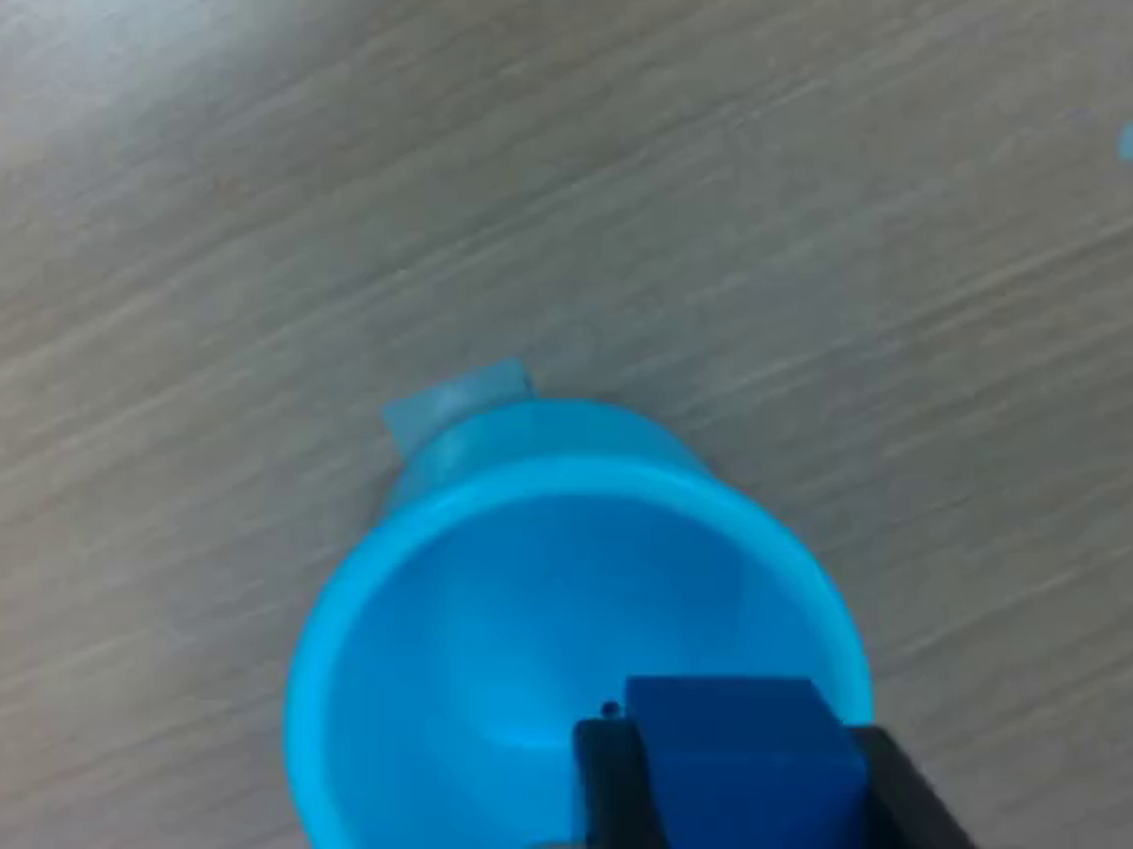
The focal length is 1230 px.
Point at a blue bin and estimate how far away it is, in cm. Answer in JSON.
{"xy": [554, 556], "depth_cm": 27.3}
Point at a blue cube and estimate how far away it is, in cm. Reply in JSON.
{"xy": [755, 767], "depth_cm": 14.0}
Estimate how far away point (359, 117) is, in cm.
25.8
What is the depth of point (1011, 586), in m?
0.283
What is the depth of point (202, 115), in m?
0.257
